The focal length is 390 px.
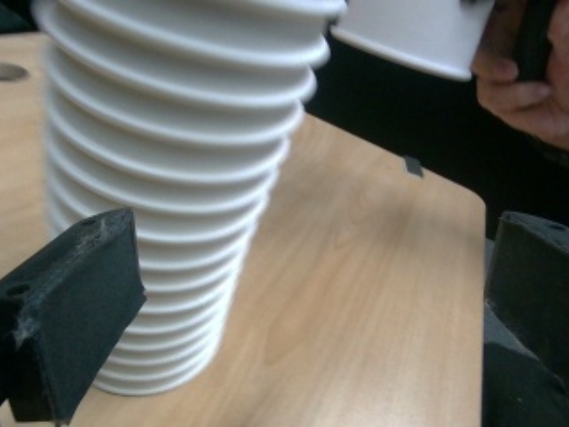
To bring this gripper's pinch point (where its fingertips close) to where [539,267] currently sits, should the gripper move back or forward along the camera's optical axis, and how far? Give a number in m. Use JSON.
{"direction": "back", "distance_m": 0.037}

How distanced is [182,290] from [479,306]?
0.873ft

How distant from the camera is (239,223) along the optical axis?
14.7cm

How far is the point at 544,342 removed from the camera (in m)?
0.077

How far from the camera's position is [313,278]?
0.288 metres

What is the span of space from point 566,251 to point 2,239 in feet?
0.924

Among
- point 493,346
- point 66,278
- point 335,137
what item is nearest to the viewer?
point 66,278

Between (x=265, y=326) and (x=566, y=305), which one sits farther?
(x=265, y=326)

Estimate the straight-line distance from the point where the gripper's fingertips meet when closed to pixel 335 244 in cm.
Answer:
21.8

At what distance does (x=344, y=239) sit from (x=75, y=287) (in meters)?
0.283

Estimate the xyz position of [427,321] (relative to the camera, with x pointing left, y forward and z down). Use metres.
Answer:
(-0.106, 0.289, 0.080)

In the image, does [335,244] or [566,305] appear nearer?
[566,305]

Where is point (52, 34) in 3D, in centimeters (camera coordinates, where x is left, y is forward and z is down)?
(6.5, 10.6, -5.0)

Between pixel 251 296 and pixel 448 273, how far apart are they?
7.45 inches

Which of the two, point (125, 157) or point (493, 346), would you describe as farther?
point (493, 346)

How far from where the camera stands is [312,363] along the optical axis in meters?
0.231

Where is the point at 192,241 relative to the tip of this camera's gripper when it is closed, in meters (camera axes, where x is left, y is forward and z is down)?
(0.040, 0.022, 0.002)

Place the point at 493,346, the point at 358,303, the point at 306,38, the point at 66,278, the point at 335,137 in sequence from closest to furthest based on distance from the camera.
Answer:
the point at 66,278
the point at 306,38
the point at 358,303
the point at 493,346
the point at 335,137

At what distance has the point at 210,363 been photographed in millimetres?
212

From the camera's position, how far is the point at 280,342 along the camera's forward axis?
236 millimetres

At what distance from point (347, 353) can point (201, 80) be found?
196 mm

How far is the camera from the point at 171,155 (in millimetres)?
118

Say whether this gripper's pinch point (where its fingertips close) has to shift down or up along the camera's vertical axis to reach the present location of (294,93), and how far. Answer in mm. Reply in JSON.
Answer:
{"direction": "up", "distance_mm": 46}

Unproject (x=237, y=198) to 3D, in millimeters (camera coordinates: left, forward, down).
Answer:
(17, 138, -5)

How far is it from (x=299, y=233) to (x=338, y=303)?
0.073 meters

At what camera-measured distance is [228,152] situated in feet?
0.405

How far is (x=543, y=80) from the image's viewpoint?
26.5cm
